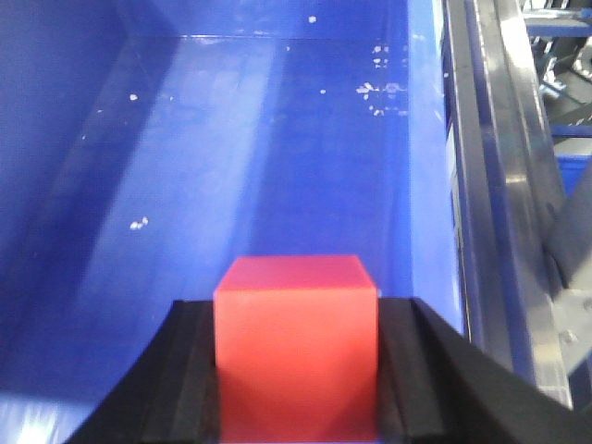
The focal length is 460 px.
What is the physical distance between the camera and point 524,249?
353 mm

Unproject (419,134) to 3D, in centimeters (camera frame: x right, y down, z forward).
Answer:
(6.5, -3.6, 23.1)

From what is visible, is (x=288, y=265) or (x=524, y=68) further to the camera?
(x=524, y=68)

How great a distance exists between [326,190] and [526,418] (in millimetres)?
362

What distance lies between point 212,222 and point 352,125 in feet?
0.574

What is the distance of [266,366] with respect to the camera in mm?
96

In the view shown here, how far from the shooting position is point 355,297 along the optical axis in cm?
9.3

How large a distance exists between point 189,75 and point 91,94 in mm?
108

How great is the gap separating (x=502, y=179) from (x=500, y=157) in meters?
0.025

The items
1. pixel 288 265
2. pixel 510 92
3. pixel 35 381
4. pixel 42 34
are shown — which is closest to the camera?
pixel 288 265

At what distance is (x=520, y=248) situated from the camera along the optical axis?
0.354 m

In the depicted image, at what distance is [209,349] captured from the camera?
0.092 m

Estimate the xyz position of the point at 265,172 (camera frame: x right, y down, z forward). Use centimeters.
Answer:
(-2.5, -3.2, 44.0)

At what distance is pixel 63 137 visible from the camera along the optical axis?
0.461m

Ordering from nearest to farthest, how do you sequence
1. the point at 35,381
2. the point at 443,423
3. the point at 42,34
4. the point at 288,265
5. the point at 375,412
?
the point at 443,423
the point at 375,412
the point at 288,265
the point at 35,381
the point at 42,34

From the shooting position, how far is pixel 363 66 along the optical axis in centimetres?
51.9

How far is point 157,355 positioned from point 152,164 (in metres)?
0.391

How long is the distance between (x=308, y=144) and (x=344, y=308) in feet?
1.220

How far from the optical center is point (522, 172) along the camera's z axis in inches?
15.66

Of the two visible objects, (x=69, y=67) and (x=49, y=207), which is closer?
(x=49, y=207)

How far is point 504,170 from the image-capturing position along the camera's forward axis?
40.1 centimetres

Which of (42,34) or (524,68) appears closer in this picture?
(42,34)

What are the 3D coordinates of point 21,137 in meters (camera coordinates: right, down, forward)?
(-0.238, -0.060, 0.408)
